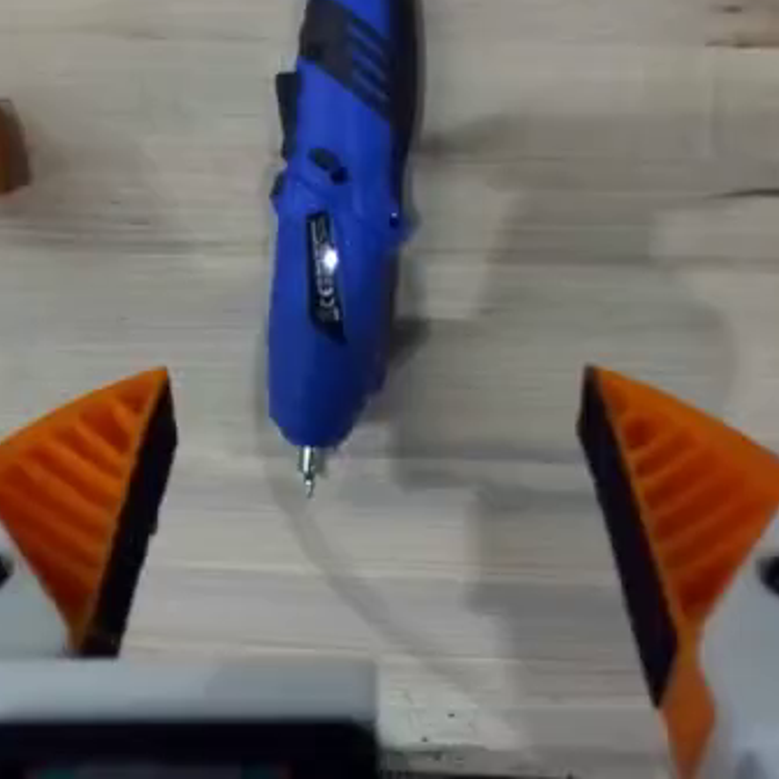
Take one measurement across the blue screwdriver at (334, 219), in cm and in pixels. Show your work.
True size: about 5.3 cm
Endpoints: (276, 217), (410, 222)
Size in pixels = sqrt((410 - 276)^2 + (222 - 217)^2) = 134 px
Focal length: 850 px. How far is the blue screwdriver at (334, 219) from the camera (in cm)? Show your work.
Depth = focal length * true size / size in pixels = 850 * 5.3 / 134 = 33.6 cm
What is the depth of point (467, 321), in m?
0.372
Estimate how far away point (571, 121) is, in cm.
35.7
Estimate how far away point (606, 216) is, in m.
0.362
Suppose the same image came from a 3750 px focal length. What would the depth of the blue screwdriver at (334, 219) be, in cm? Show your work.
Depth = focal length * true size / size in pixels = 3750 * 5.3 / 134 = 148.3 cm
